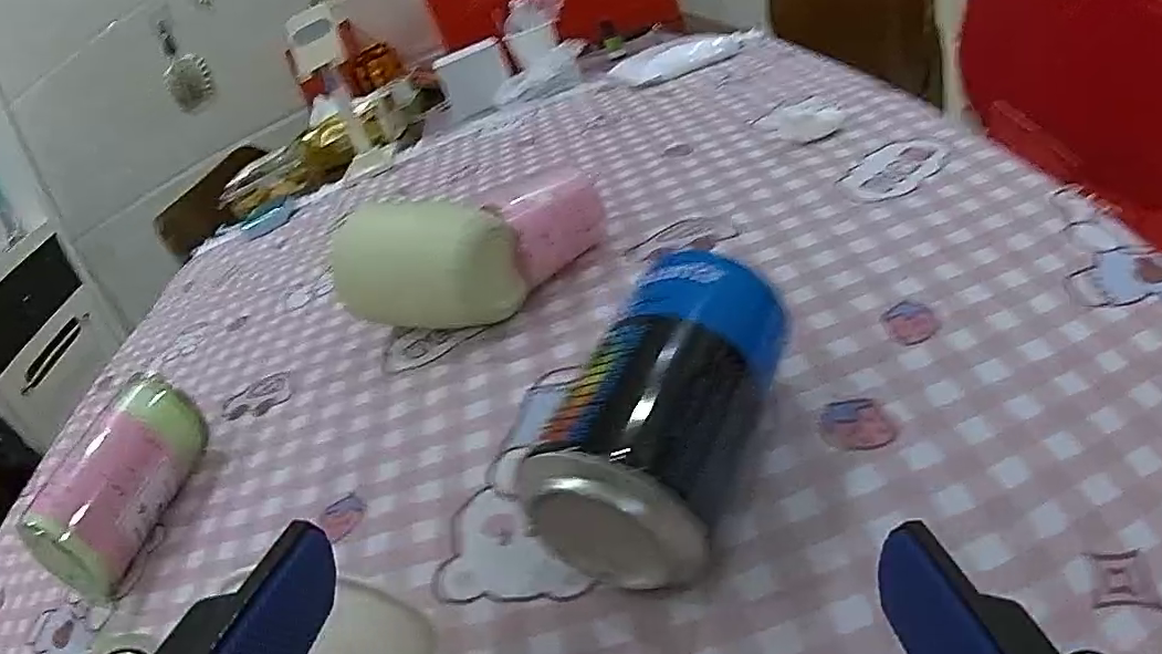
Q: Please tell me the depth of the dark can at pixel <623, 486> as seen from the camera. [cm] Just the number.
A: 18.2
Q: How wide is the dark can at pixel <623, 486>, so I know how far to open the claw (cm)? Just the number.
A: 5.9
